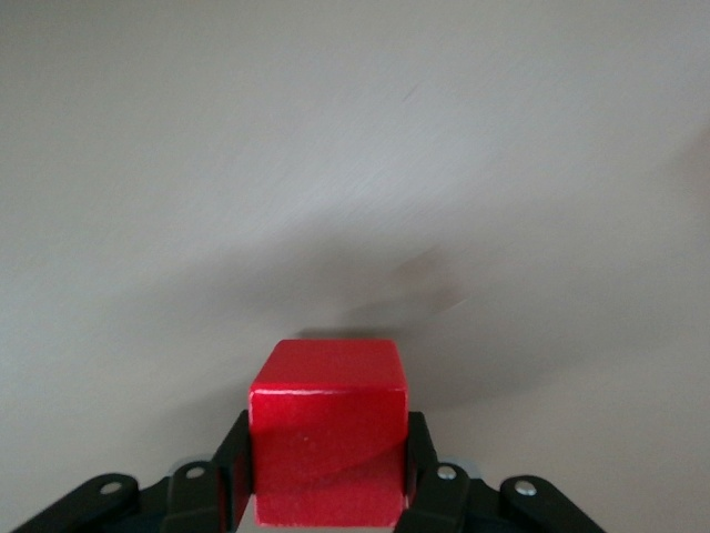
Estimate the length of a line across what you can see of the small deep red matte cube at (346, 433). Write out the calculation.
True size ≈ 4.9 cm
Edge pixels: (251, 433), (406, 433)
Size in pixels = 406 - 251 = 155 px
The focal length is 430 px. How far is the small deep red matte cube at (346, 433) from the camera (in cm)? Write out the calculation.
Depth = focal length * true size / size in pixels = 430 * 4.9 / 155 = 13.6 cm
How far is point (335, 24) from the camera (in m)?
0.191
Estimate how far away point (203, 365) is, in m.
0.203
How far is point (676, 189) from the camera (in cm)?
19.9
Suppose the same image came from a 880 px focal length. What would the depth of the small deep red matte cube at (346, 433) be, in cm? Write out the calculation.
Depth = focal length * true size / size in pixels = 880 * 4.9 / 155 = 27.8 cm
